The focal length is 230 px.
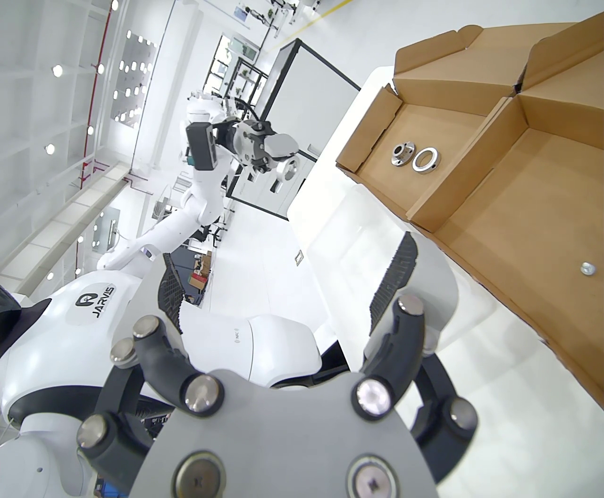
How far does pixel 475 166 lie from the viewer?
1.035 ft

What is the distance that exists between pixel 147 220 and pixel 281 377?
657.6 cm

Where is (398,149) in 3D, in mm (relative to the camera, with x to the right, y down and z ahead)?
(251, -209, 497)

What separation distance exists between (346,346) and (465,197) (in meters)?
0.361

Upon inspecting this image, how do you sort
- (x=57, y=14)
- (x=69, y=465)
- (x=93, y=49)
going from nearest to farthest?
1. (x=69, y=465)
2. (x=57, y=14)
3. (x=93, y=49)

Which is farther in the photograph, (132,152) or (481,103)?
(132,152)

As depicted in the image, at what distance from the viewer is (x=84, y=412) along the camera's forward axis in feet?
1.081

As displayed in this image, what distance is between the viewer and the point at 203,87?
5256 mm

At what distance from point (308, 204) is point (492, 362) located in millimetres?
681

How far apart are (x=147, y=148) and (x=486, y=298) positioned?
23.236ft

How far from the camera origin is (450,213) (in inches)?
13.99

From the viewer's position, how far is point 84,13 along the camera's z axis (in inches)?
136.52

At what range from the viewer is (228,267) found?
4354 millimetres

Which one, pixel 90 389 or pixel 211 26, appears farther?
pixel 211 26

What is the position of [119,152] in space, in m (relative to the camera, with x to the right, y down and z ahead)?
(-4.265, -2.289, 5.653)

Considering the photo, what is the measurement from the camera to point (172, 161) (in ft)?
19.319

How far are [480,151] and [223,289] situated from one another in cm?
425.4

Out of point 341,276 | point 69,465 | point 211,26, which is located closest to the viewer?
point 69,465

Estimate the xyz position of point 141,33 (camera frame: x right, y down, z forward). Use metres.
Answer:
(-3.168, -4.572, 4.621)

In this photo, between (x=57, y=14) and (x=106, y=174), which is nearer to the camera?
(x=57, y=14)

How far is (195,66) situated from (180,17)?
96.5 centimetres

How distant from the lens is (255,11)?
4628 millimetres

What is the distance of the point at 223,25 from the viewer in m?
4.792
